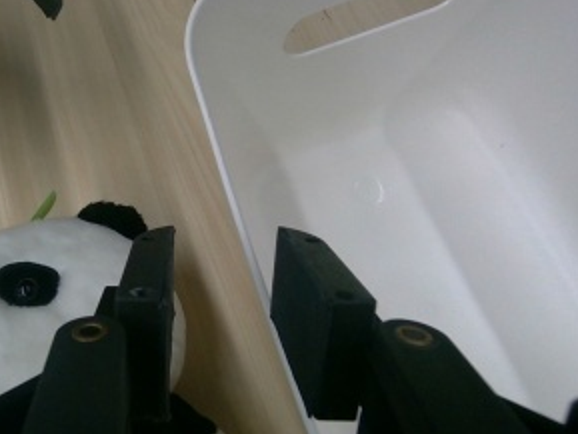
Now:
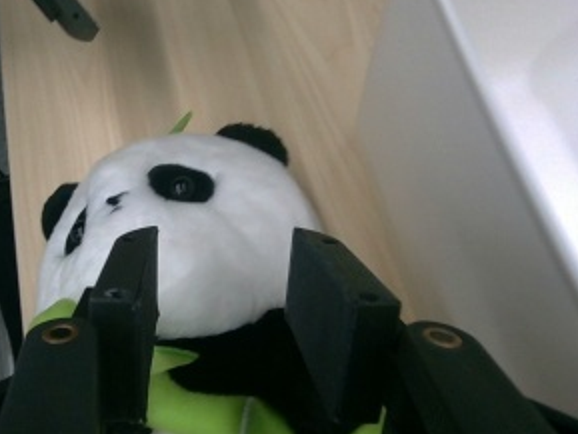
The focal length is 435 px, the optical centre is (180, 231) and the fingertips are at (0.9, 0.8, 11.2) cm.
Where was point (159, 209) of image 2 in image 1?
out of view
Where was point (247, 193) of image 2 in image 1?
[90, 289]
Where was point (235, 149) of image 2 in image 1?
[87, 237]
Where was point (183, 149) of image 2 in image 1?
[34, 244]
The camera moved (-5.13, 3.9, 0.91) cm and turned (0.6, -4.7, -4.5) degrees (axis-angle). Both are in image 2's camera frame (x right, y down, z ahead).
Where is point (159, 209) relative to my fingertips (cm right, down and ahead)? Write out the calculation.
In image 1: out of view, so can't triangulate
Depth by eye: about 16.3 cm
Right of the camera = (x - centre x) * depth / focal length = (159 - 180) * 16.3 / 435 = -0.8 cm
Down from the camera = (y - centre y) * depth / focal length = (209 - 231) * 16.3 / 435 = -0.8 cm
From the fingertips = (right, down, depth) - fingertips = (-0.8, -0.8, 16.3) - (0.9, 0.8, 11.2) = (-1.7, -1.6, 5.1) cm
Between the fingers? no
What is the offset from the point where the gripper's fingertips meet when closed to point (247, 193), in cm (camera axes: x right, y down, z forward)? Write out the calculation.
In image 1: (90, 289)
Lens distortion: small
Corrected for the turn = (90, 289) rotated by (-0.6, 4.7, 4.5) degrees = (122, 287)
Disparity in x = 122 - 247 = -125 px
Pixels from centre = 122 - 180 = -58 px
Depth = (focal length * move right - pixels from centre * move ahead) / disparity = (435 * (-5.13) - (-58) * 0.91) / (-125) = (-2231.55 - (-52.78)) / (-125) = -2178.77 / (-125) = 17.4 cm
Right of the camera = (x - centre x) * depth / focal length = (247 - 180) * 17.4 / 435 = 2.7 cm
Down from the camera = (y - centre y) * depth / focal length = (193 - 231) * 17.4 / 435 = -1.5 cm
From the fingertips = (right, down, depth) - fingertips = (2.7, -1.5, 17.4) - (0.9, 0.8, 11.2) = (1.8, -2.3, 6.2) cm
Between the fingers? no
